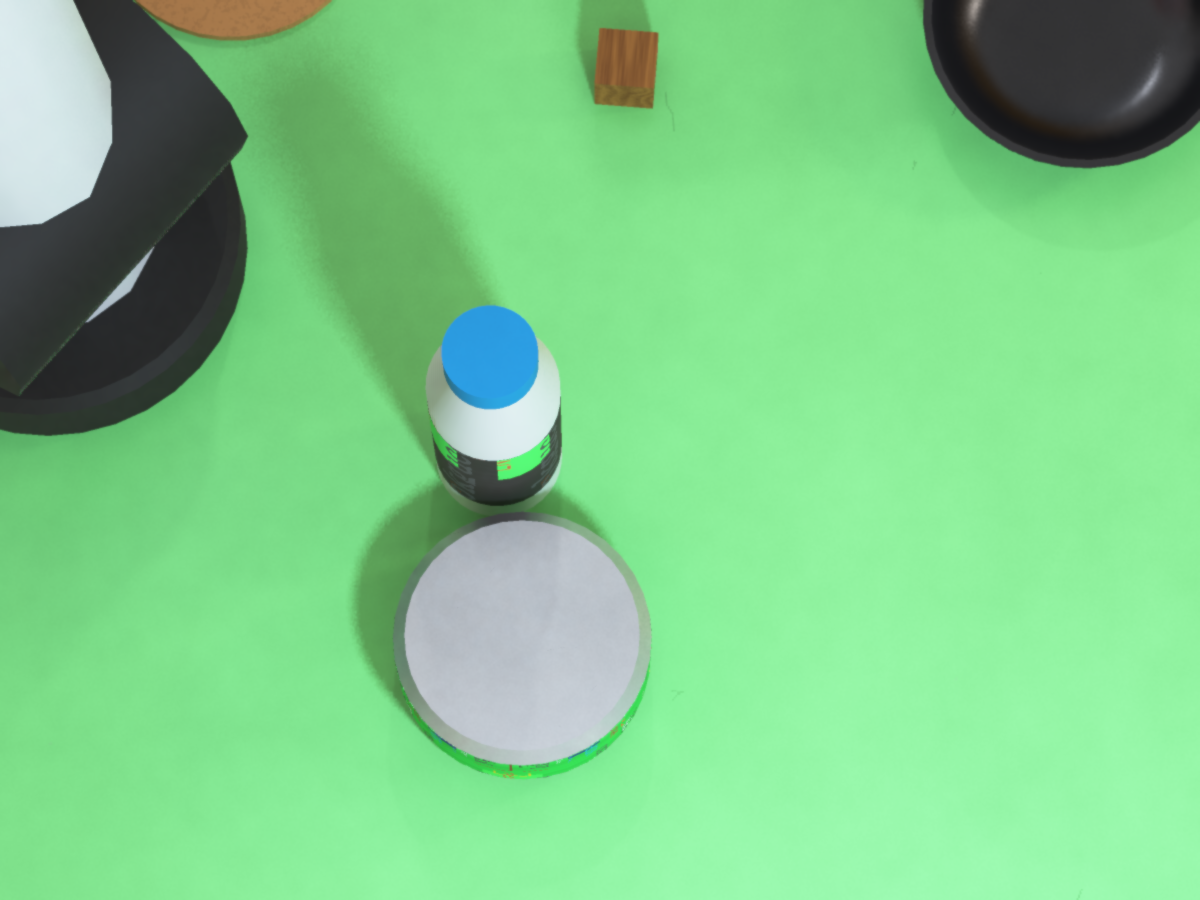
Q1. I want to know how far the can located at (x=522, y=645) is from the camera. Measure in m.
A1. 1.26

Q2. Can you tell how far the spot at (x=206, y=42) is from the camera (m)?
A2. 1.35

Q3. Camera-to-spot at (x=510, y=431) range (m)?
A3. 1.21

Q4. What distance is the block located at (x=626, y=68) from the camera at (m)?
A4. 1.32

Q5. Find the depth of the spot at (x=508, y=491). Measure in m.
A5. 1.27

Q6. What depth would a depth sensor at the camera report for the spot at (x=697, y=764) (m)?
A6. 1.28

Q7. Can you estimate how far the spot at (x=927, y=737) is from the block located at (x=626, y=68) (m)?
A7. 0.25

Q8. Tell me the distance from the viewpoint to the bottle located at (x=495, y=412). Measure in m.
A8. 1.20

